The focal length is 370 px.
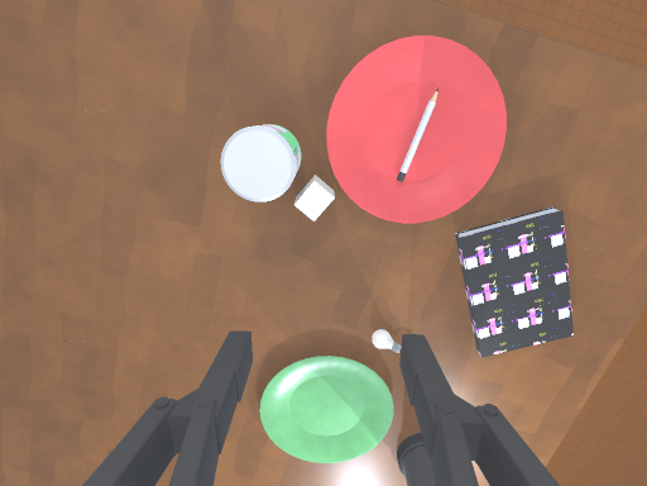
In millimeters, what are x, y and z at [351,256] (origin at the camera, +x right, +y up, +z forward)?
(39, -18, 508)

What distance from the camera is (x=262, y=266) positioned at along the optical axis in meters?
0.512

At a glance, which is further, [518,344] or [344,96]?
[518,344]

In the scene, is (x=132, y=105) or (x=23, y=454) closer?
(x=132, y=105)

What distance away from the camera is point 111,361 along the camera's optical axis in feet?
1.841

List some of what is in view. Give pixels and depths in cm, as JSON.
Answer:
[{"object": "plate", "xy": [392, 122], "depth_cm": 44.8}, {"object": "bulb", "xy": [384, 341], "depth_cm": 52.1}, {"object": "pencil", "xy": [417, 137], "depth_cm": 44.5}, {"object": "can", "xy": [260, 162], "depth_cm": 35.9}, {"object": "book", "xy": [517, 281], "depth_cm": 49.9}, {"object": "block", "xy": [315, 198], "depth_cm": 43.2}]

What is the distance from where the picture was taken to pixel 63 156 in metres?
0.463

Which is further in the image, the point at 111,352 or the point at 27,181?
the point at 111,352

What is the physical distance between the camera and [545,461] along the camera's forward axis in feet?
2.062

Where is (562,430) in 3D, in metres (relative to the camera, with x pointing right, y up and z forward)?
(0.395, -0.310, 0.607)

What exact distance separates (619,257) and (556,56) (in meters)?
0.287

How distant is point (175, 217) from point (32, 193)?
0.184m

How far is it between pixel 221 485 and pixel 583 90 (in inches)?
31.69

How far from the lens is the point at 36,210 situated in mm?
486

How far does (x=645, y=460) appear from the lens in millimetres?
1553

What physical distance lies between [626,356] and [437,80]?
4.986 feet

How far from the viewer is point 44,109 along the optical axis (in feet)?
1.462

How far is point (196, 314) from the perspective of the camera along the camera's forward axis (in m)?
0.536
